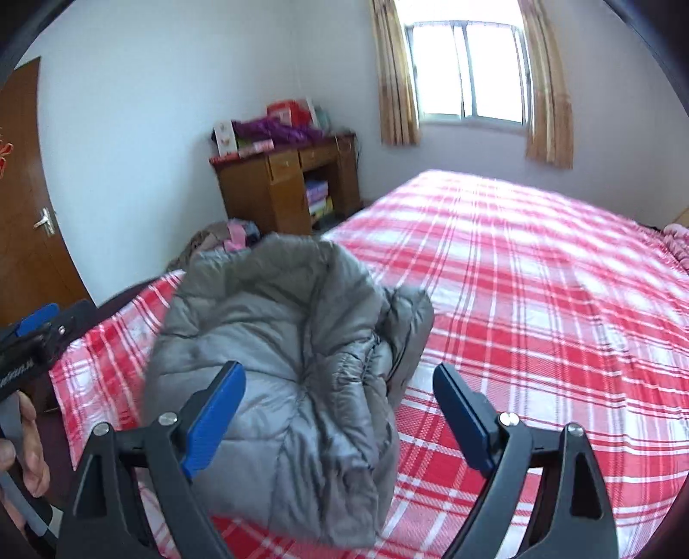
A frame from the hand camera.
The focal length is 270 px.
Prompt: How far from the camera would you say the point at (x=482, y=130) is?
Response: About 4.9 ft from the camera.

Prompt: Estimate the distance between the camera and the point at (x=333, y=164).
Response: About 6.5 ft from the camera.

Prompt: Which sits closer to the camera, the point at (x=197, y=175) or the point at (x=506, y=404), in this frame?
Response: Closer: the point at (x=506, y=404)

